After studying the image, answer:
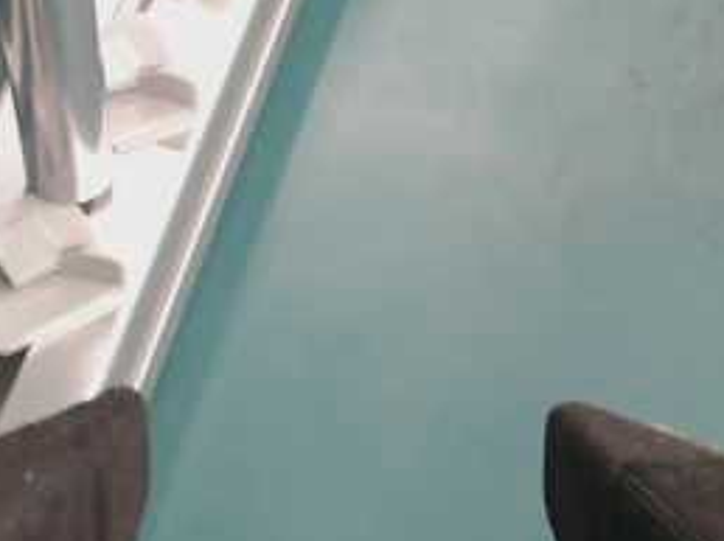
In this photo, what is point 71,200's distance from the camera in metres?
0.220

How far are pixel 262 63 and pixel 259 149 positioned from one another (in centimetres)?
1.3

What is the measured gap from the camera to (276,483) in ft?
0.769

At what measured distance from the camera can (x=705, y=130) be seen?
274 millimetres

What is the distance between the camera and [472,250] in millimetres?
258

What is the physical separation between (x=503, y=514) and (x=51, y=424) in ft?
0.338

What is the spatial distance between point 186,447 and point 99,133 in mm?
46

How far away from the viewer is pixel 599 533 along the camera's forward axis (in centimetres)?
14.7

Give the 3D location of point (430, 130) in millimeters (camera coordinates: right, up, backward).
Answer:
(10, 21, -271)

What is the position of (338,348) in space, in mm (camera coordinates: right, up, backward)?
(-3, -11, -247)

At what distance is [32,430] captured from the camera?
0.141m

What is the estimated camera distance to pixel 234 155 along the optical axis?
0.257m

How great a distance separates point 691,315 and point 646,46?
50mm

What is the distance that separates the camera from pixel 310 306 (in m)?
0.251

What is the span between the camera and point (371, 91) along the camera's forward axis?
27.4cm

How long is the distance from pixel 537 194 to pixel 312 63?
0.041m

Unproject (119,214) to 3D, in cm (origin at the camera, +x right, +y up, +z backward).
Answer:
(-3.0, 0.7, -22.3)
